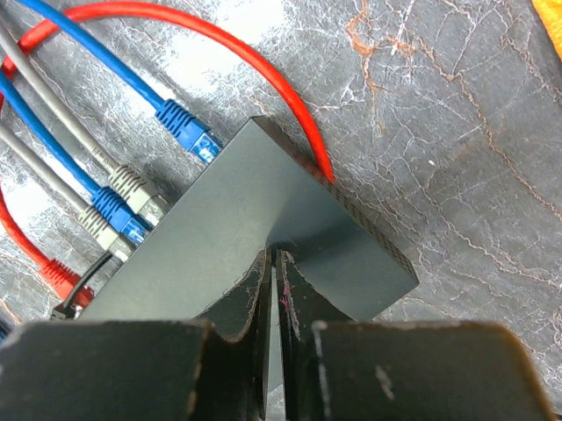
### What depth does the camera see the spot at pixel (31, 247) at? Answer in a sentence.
Relative to the camera, the spot at pixel (31, 247) sits at a depth of 198 millimetres.

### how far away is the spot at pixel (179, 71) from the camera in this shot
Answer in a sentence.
Along the camera's viewing axis, the spot at pixel (179, 71) is 163 millimetres out.

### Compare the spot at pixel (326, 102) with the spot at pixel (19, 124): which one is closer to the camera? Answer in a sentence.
In the depth comparison of the spot at pixel (326, 102) and the spot at pixel (19, 124), the closer one is the spot at pixel (326, 102).

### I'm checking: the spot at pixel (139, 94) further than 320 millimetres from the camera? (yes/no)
No.

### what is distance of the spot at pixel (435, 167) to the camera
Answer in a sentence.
The picture puts the spot at pixel (435, 167) at a depth of 160 millimetres.

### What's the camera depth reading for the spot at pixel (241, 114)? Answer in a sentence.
From the lens, the spot at pixel (241, 114) is about 166 millimetres away.

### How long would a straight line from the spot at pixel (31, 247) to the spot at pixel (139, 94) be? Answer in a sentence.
A straight line from the spot at pixel (31, 247) to the spot at pixel (139, 94) would be 113 millimetres long.

